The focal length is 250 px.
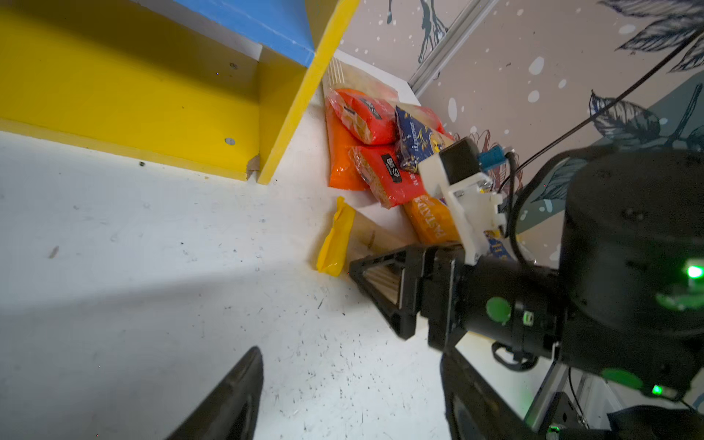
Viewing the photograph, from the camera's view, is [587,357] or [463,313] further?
[463,313]

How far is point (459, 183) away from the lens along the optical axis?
7.63 inches

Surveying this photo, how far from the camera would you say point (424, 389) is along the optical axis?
0.258 m

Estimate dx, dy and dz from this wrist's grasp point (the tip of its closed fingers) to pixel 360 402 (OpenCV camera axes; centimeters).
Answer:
(0.9, 10.2, 12.1)

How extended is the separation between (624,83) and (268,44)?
645 mm

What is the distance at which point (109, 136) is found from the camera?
19.8cm

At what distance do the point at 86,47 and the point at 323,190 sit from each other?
252 millimetres

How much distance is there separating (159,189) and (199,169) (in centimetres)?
3.7

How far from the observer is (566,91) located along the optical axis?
1.706 feet

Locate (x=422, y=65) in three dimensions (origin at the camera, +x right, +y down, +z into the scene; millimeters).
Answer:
(218, -421, 747)

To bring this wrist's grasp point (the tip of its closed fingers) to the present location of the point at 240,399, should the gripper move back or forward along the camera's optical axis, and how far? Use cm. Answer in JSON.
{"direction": "back", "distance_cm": 1.8}

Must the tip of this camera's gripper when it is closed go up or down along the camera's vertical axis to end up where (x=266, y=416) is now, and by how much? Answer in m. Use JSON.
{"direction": "down", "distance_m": 0.083}

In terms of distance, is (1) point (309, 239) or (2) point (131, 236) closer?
(2) point (131, 236)

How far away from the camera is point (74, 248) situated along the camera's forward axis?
0.534ft

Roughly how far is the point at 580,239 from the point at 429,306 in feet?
0.305

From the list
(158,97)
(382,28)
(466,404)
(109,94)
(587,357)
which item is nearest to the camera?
(466,404)

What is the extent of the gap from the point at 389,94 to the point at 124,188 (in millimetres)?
430

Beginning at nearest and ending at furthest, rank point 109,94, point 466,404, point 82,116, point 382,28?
point 466,404 < point 82,116 < point 109,94 < point 382,28

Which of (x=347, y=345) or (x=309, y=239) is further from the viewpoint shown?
(x=309, y=239)

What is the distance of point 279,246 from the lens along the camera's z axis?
0.246 meters

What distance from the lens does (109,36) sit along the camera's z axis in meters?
0.240

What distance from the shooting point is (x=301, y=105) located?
20.2 centimetres

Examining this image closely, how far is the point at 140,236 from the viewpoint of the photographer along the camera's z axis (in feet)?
0.611

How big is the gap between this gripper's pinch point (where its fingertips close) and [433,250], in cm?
11.8

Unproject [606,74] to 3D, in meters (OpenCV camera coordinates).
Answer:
(0.491, -0.251, 0.474)

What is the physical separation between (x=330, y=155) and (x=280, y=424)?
27.8 cm

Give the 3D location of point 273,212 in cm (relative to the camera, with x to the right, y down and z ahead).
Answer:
(-8.1, -0.2, 26.2)
